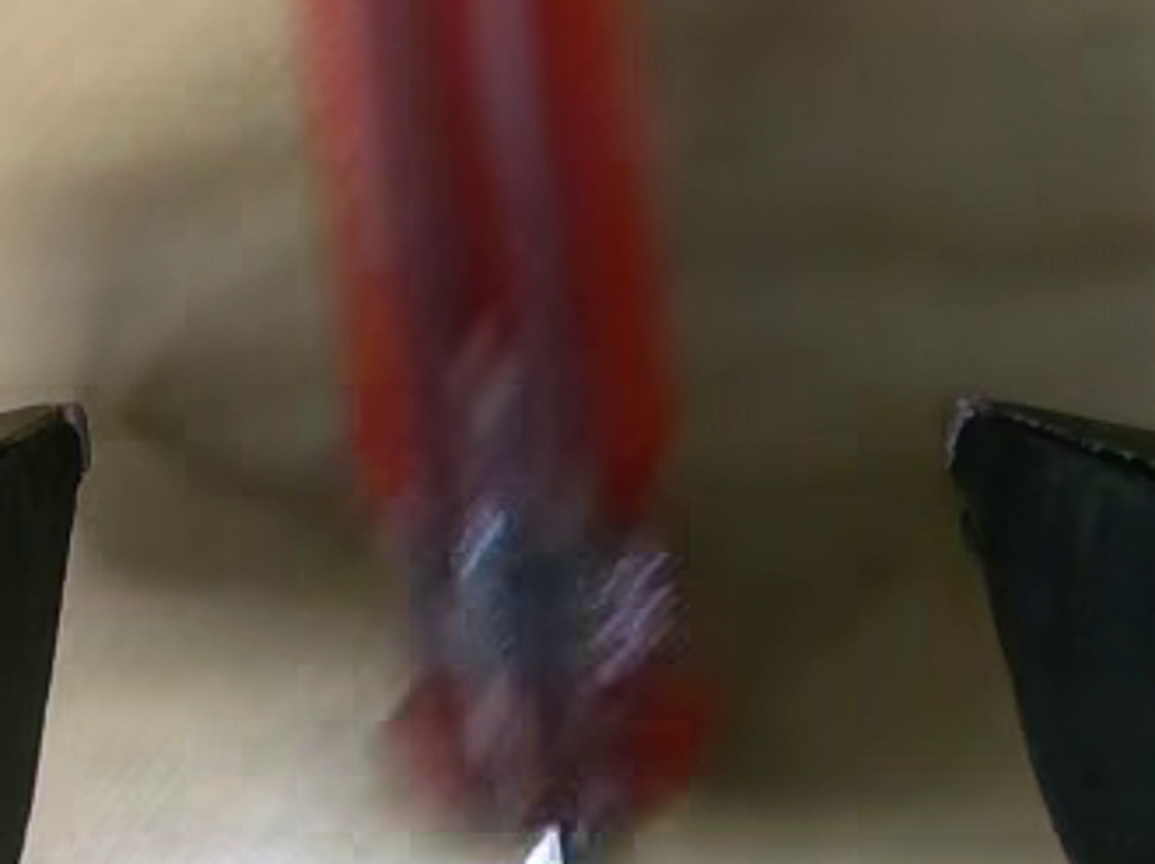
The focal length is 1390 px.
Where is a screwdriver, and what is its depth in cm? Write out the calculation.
Location: (481, 190)
Edges: (347, 361), (660, 324)
Size in pixels = √((660 - 347)² + (361 - 324)²) = 315 px
Actual size ≈ 2.2 cm
Distance from the camera = focal length · actual size / size in pixels = 1390 · 2.2 / 315 = 9.7 cm
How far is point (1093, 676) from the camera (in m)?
0.08
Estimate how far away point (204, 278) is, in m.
0.11
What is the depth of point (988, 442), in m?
0.10
